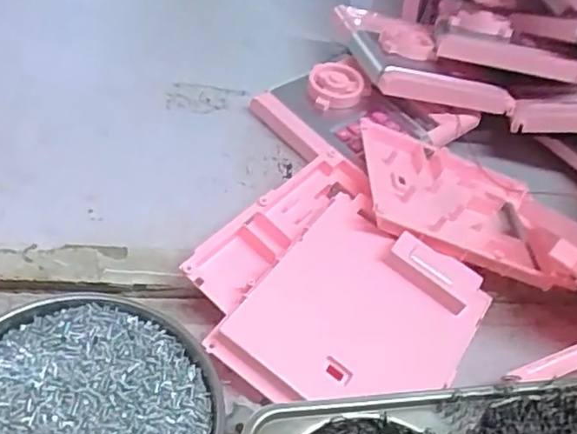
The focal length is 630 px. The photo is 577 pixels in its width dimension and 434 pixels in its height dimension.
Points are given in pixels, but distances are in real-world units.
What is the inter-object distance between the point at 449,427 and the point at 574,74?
0.349 metres

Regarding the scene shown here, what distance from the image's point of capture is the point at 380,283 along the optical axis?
0.401 metres

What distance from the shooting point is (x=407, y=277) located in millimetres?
402

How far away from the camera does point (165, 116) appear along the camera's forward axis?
52.4 centimetres

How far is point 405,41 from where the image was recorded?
0.553 m

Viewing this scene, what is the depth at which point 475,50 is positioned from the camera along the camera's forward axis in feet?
1.812

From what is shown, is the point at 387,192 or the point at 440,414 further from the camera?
the point at 387,192

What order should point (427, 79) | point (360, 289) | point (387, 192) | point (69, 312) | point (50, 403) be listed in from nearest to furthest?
point (50, 403), point (69, 312), point (360, 289), point (387, 192), point (427, 79)

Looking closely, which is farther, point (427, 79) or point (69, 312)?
point (427, 79)

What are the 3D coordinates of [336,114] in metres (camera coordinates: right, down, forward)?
(0.041, -0.087, 0.538)

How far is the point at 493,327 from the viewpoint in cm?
44.0

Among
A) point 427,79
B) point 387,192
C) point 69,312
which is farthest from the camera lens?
point 427,79

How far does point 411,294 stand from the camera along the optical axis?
400mm

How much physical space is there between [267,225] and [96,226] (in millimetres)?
112

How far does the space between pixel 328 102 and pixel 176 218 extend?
0.589ft

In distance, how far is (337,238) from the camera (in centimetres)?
41.0

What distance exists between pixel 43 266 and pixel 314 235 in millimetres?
166

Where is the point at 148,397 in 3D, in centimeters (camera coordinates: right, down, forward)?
(-7.2, 9.3, 32.7)

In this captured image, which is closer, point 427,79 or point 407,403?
point 407,403

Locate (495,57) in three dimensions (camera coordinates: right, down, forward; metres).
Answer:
(0.180, -0.138, 0.548)

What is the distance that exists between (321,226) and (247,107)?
188mm

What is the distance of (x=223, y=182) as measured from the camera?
1.554 ft

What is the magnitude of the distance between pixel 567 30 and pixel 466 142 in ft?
0.437
